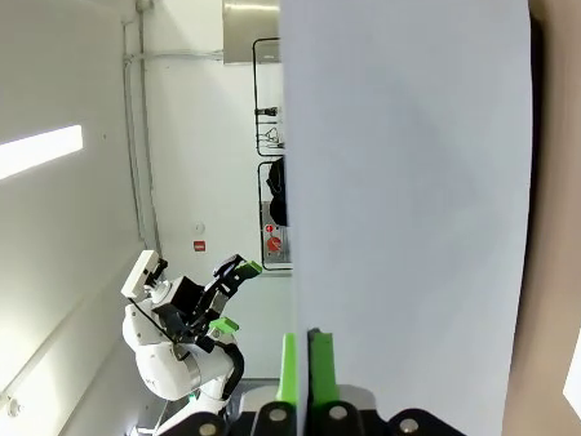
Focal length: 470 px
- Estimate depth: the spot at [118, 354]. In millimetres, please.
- 3688 mm
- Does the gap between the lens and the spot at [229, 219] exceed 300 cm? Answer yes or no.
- Yes
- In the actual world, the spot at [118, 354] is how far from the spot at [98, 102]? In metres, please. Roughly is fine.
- 2.09 m
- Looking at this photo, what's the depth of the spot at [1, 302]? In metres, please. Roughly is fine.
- 2.18 m
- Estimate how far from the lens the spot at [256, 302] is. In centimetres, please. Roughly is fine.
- 465 cm
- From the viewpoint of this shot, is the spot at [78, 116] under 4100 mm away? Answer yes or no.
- Yes
